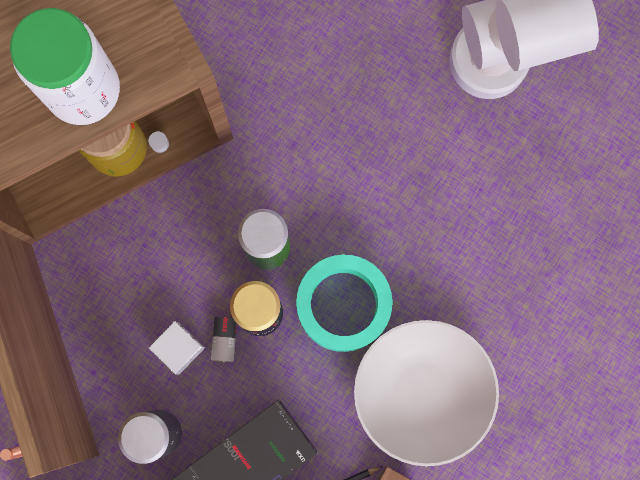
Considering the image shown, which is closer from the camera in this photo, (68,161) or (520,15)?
(520,15)

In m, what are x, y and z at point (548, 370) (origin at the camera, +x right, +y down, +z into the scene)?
(0.264, 0.151, 1.393)

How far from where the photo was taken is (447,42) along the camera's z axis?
1439 mm

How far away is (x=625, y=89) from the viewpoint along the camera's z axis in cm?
143.4

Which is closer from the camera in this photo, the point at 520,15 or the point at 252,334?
the point at 520,15

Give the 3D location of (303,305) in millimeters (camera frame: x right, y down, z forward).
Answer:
(-19, 74, 1352)

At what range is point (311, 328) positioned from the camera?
4.425 feet

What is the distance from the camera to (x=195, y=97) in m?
1.412

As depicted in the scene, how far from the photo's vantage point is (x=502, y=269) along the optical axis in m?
1.406

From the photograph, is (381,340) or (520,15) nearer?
(520,15)

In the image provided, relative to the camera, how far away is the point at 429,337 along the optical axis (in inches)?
54.16

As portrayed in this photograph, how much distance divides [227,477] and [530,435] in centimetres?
35.3

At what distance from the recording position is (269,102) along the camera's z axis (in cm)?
142.9

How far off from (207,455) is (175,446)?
5.7cm

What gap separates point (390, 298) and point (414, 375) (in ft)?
0.331

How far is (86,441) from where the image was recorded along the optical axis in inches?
52.25

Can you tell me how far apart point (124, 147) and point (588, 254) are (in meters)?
0.549
